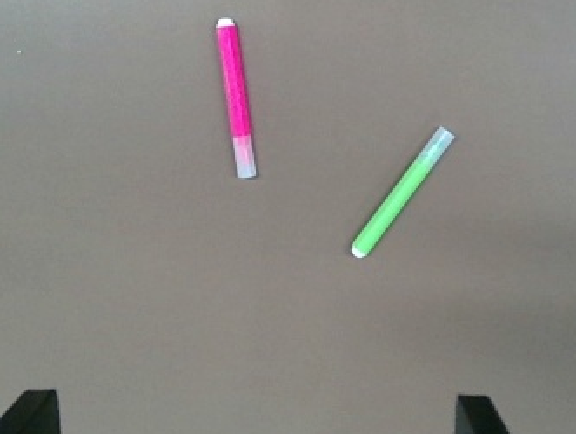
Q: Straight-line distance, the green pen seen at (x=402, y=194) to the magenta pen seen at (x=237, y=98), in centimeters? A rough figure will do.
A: 16 cm or so.
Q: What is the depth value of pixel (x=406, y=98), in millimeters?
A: Approximately 556 mm.
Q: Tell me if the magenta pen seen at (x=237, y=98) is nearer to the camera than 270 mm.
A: No.
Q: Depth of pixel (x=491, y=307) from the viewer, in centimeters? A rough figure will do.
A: About 59 cm from the camera.
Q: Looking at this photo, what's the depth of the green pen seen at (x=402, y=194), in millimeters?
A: The camera is 566 mm from the green pen seen at (x=402, y=194).
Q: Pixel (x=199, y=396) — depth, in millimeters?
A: Close to 631 mm.
